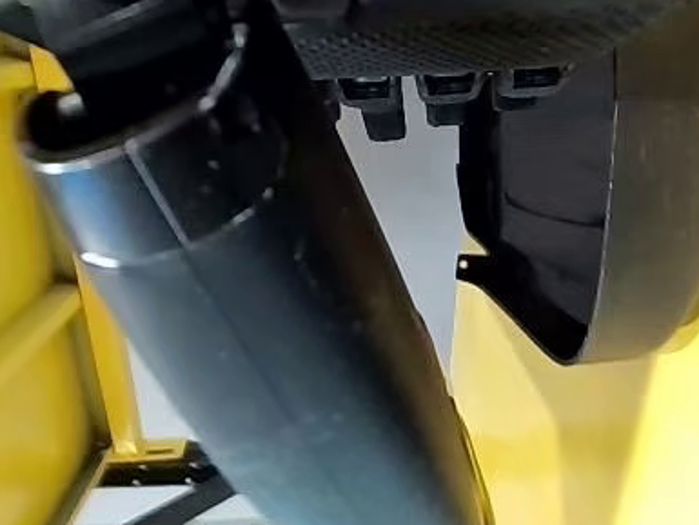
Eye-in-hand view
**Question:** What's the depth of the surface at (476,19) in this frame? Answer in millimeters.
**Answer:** 59 millimetres.

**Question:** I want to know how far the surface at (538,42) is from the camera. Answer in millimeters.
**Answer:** 67 millimetres.

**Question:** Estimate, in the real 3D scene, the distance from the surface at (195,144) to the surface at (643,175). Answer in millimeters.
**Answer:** 151 millimetres.

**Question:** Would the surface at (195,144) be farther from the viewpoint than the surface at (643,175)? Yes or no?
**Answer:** No.

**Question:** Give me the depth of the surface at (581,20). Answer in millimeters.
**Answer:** 61 millimetres.

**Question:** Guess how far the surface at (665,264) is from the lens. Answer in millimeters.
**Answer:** 168 millimetres.

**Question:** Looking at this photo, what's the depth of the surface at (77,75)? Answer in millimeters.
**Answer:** 55 millimetres.

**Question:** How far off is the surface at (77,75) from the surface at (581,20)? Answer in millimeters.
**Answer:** 53 millimetres.

